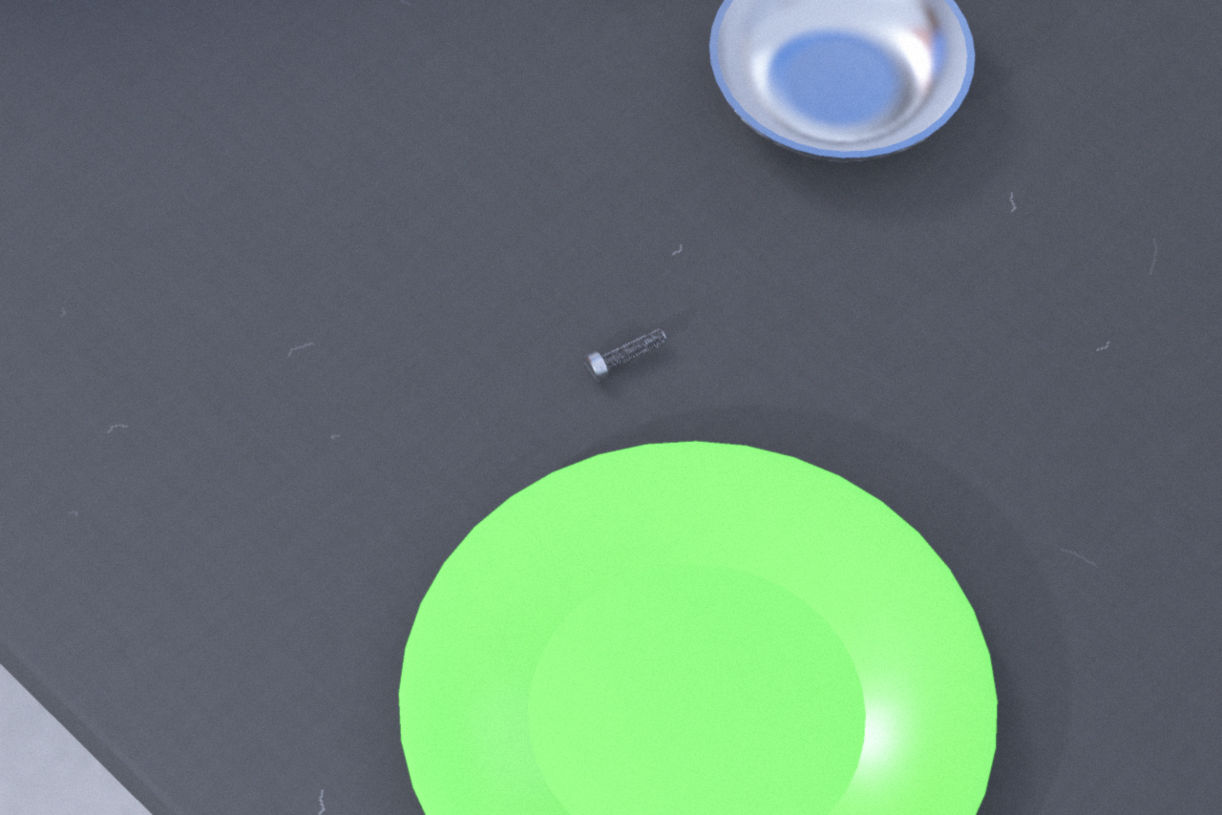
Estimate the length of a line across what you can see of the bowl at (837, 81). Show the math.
True span ~ 9.6 cm
Edges: (716, 81), (970, 81)
Apparent span = 970 - 716 = 254 px
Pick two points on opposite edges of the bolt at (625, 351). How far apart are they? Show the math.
True span ~ 3.3 cm
Edges: (586, 371), (664, 333)
Apparent span = sqrt((664 - 586)**2 + (371 - 333)**2) = 87 px
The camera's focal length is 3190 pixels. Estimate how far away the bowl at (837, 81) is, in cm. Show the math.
Depth = focal length * true span / apparent span = 3190 * 9.6 / 254 = 120.6 cm
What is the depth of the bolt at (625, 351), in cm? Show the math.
Depth = focal length * true span / apparent span = 3190 * 3.3 / 87 = 121.0 cm
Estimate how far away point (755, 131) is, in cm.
119.7
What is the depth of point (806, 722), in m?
1.085
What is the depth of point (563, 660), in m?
1.096
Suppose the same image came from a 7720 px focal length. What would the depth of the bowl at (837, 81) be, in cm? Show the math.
Depth = focal length * true span / apparent span = 7720 * 9.6 / 254 = 291.8 cm
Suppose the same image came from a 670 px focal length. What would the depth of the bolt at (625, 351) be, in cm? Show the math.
Depth = focal length * true span / apparent span = 670 * 3.3 / 87 = 25.4 cm
